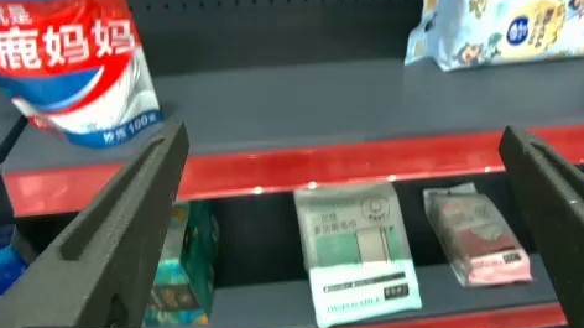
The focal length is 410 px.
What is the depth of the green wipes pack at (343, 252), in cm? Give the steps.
True size ≈ 17.1 cm
Endpoints: (306, 260), (405, 241)
Apparent size = √((405 - 306)² + (260 - 241)²) = 101 px
Depth = focal length · true size / apparent size = 410 · 17.1 / 101 = 69.4 cm
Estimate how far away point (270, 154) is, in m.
0.370
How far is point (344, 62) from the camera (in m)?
0.480
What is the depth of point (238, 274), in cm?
73.4
